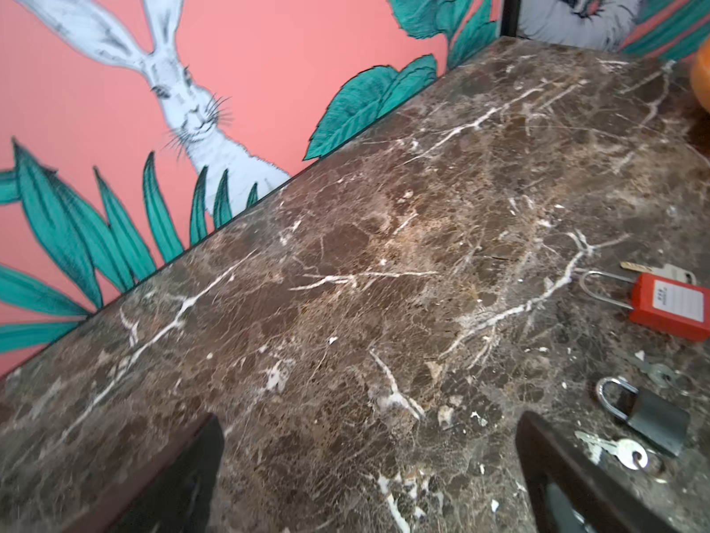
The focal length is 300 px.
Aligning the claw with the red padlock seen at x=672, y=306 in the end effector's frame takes 10 inches right and 2 inches down.
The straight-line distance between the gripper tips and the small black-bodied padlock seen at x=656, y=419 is 9 inches.
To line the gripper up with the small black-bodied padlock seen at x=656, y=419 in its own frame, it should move 8 inches right and 4 inches down.
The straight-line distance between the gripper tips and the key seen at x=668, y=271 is 13 inches.
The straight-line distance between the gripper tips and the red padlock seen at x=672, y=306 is 11 inches.
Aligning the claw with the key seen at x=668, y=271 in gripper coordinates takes 11 inches right and 2 inches down.
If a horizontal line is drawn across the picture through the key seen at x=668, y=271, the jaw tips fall below it.
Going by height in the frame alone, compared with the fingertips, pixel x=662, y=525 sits lower.
